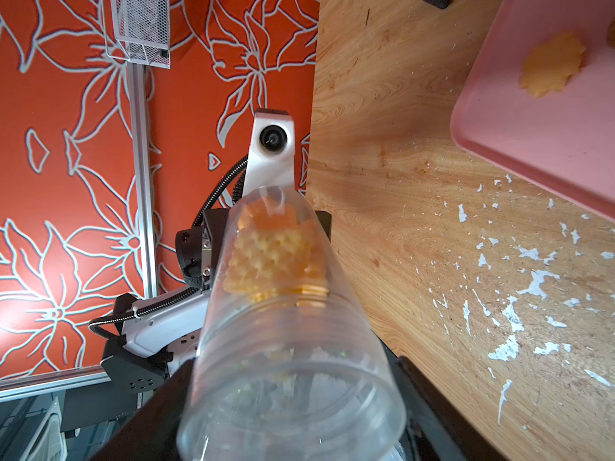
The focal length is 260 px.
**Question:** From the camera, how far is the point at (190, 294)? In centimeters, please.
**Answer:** roughly 36.7 cm

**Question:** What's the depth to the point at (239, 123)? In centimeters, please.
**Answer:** roughly 67.8 cm

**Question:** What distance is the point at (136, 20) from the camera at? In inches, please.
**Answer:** roughly 17.4 in

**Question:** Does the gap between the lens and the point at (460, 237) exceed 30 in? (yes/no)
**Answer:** no

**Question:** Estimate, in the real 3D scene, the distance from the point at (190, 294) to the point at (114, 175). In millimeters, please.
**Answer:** roughly 427 mm

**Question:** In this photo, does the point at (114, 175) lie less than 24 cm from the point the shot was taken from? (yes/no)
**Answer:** no

